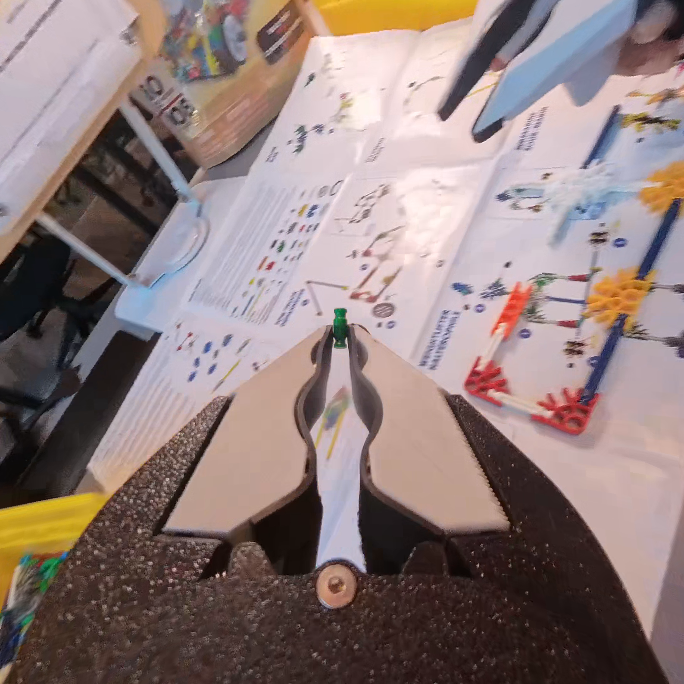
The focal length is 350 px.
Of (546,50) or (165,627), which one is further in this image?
(546,50)

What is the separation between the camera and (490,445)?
7.9 cm

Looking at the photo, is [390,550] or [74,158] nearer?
[390,550]

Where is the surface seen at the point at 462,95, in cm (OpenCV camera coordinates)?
(6.0, -12.1, 18.2)

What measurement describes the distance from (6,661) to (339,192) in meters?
0.497

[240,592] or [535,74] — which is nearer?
[240,592]

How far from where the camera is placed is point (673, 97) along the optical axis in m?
0.233

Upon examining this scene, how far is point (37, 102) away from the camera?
0.304 m

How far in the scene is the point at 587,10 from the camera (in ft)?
0.478

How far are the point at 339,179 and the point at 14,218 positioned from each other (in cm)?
28.0

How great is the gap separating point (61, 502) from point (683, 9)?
13.99 inches

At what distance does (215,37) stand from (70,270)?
1.783 m

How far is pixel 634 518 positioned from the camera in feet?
0.477

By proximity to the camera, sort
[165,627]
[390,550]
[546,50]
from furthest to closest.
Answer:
[546,50] → [390,550] → [165,627]

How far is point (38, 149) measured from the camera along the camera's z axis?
0.292 meters

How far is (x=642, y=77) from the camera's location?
25.0cm

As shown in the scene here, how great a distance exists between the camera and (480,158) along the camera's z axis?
28.8cm

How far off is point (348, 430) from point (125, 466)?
230 millimetres

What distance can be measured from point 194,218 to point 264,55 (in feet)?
0.703

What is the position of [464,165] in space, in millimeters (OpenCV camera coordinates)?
(101, -142, 294)

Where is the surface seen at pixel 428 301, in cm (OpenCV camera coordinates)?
(6.2, -2.7, 24.9)

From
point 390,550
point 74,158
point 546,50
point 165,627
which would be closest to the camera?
point 165,627

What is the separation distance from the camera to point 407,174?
1.055 feet
